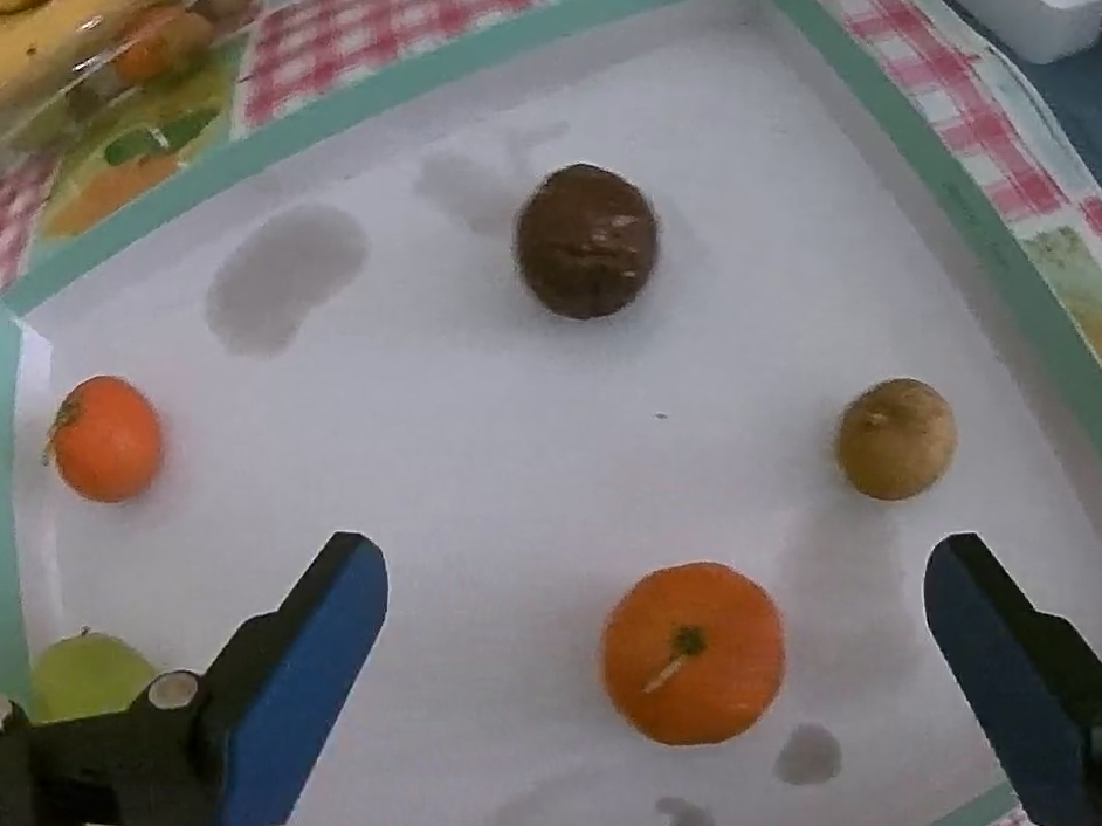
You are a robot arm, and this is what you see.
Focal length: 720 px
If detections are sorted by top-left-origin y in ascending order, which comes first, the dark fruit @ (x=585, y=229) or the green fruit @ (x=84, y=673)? The dark fruit.
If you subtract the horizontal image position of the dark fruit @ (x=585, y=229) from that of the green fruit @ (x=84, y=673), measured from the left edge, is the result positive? No.
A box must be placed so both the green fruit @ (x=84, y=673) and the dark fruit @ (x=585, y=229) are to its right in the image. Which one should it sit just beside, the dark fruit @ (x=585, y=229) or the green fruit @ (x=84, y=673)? The green fruit.
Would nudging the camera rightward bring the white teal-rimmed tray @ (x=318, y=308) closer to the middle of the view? No.
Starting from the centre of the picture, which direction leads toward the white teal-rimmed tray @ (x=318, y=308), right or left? Left.
